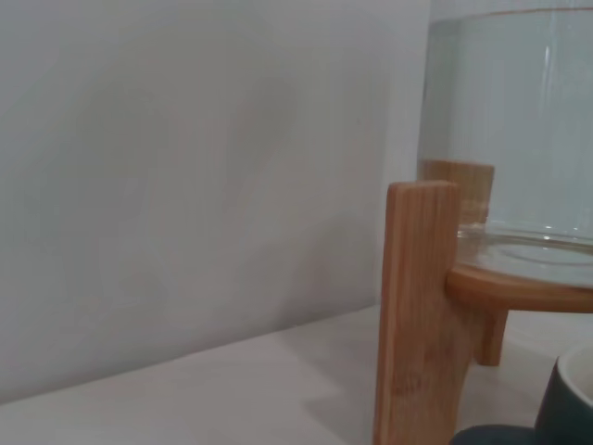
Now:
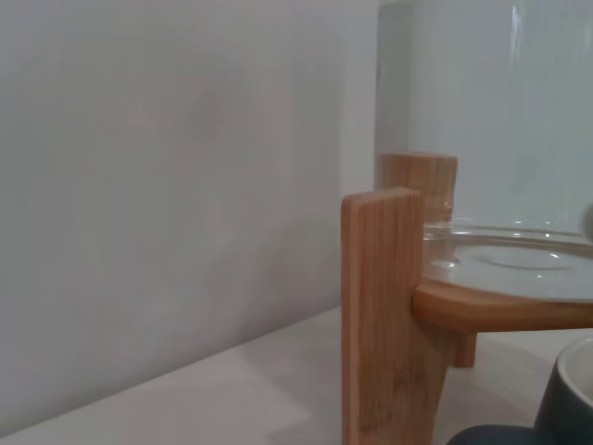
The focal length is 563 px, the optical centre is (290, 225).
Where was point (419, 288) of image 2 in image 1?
[453, 270]
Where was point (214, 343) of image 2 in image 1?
[255, 328]
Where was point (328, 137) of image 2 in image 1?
[372, 147]
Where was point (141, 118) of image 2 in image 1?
[209, 115]
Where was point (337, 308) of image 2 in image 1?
[370, 308]
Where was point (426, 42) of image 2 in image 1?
[472, 55]
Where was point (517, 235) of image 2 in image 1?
[547, 237]
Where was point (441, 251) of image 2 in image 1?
[475, 247]
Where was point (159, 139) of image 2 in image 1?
[223, 135]
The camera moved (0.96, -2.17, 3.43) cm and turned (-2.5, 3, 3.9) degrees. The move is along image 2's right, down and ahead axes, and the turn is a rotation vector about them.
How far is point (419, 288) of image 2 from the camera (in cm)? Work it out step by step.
In image 1: (453, 270)
Lens distortion: small
Without the rotation = (453, 270) rotated by (2.5, -3, -3.9) degrees = (423, 235)
Shift in y = 235 − 288 = -53 px
Pixels from centre = 235 − 225 = 10 px
Depth = (focal length × move down − pixels from centre × move ahead) / shift = (563 × (-2.17) − 10 × 3.43) / (-53) = (-1221.71 − 34.3) / (-53) = -1256.01 / (-53) = 23.7 cm
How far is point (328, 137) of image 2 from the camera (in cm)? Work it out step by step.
In image 1: (372, 147)
Lens distortion: small
Without the rotation = (372, 147) rotated by (2.5, -3, -3.9) degrees = (336, 118)
Shift in y = 118 − 137 = -19 px
Pixels from centre = 118 − 225 = -107 px
Depth = (focal length × move down − pixels from centre × move ahead) / shift = (563 × (-2.17) − (-107) × 3.43) / (-19) = (-1221.71 − (-367.01)) / (-19) = -854.7 / (-19) = 45.0 cm
